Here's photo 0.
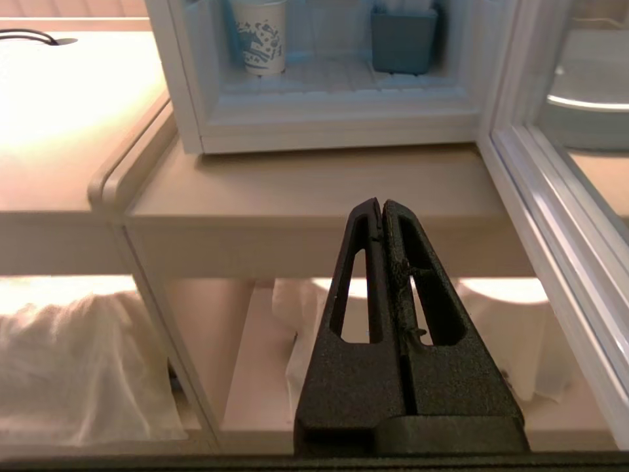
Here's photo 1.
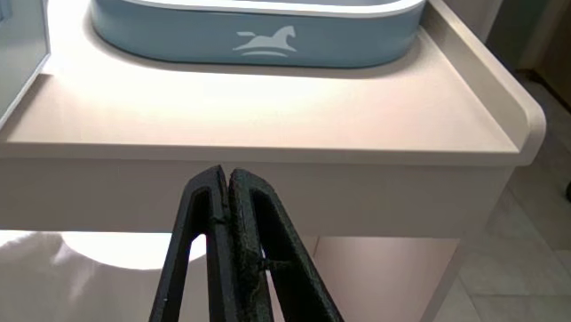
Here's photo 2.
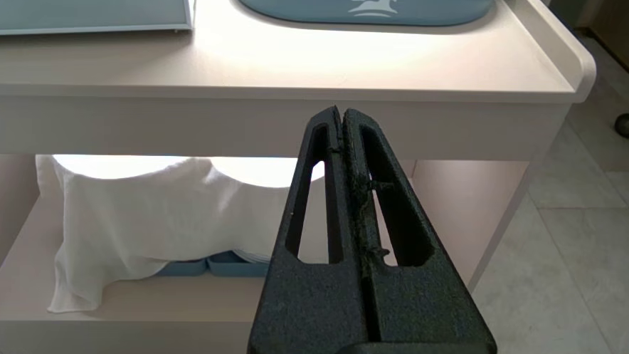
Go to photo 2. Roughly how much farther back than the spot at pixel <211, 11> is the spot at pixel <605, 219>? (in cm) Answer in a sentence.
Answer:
Compared with the spot at pixel <211, 11>, the spot at pixel <605, 219> is farther from the lens by 98.6 cm.
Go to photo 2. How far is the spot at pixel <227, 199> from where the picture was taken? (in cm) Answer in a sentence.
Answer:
The z-distance from the camera to the spot at pixel <227, 199> is 69.8 cm.
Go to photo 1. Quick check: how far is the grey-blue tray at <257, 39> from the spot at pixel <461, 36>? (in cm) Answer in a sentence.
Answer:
The distance from the grey-blue tray at <257, 39> to the spot at pixel <461, 36> is 19.3 cm.
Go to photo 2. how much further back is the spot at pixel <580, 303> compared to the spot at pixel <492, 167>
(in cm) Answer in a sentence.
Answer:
Subtracting the depth of the spot at pixel <492, 167> from that of the spot at pixel <580, 303> gives 70.4 cm.
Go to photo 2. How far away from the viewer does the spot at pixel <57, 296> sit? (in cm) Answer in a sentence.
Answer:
The camera's distance to the spot at pixel <57, 296> comes out to 79.6 cm.
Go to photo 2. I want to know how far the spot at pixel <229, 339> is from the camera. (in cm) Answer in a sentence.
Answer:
The depth of the spot at pixel <229, 339> is 83.3 cm.
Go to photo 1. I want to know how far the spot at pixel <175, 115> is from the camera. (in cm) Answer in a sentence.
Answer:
By my estimate, the spot at pixel <175, 115> is 46.4 cm from the camera.
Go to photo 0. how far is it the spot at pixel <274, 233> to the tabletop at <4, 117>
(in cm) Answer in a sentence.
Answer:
The straight-line distance between the spot at pixel <274, 233> and the tabletop at <4, 117> is 47.0 cm.
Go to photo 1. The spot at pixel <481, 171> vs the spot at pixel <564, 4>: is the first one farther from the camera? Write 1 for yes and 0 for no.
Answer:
0
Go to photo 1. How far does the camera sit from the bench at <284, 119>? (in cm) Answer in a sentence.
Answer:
The range from the camera to the bench at <284, 119> is 48.1 cm.
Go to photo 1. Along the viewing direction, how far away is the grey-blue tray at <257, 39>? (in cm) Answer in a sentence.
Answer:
The grey-blue tray at <257, 39> lies at roughly 53.7 cm from the camera.
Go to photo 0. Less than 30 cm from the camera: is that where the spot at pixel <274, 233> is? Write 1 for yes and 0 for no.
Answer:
0
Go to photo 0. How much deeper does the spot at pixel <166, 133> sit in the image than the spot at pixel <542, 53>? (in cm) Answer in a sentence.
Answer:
The extra depth of the spot at pixel <166, 133> over the spot at pixel <542, 53> is 17.9 cm.
